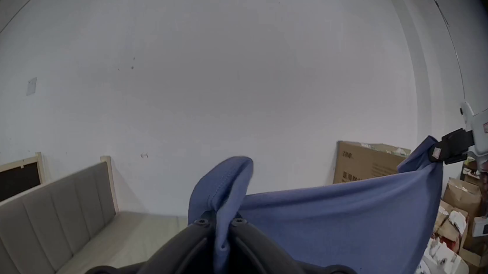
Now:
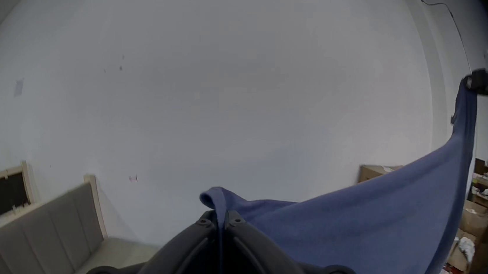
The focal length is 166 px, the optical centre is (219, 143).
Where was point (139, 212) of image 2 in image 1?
[148, 185]
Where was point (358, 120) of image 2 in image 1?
[331, 102]
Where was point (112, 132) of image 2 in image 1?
[126, 118]
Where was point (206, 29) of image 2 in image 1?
[201, 34]
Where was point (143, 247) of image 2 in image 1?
[152, 217]
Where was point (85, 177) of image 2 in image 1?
[101, 158]
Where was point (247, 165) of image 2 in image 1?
[236, 139]
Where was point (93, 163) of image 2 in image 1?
[109, 146]
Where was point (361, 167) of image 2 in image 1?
[339, 142]
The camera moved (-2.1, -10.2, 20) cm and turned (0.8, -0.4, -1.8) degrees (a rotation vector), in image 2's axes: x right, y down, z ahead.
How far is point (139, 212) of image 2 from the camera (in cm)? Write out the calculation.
Same point in image 1: (148, 185)
Lens distortion: too large to triangulate
Depth ≈ 77.6 cm
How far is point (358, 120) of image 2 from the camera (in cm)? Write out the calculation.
Same point in image 1: (331, 102)
Lens distortion: too large to triangulate
Depth ≈ 71.9 cm
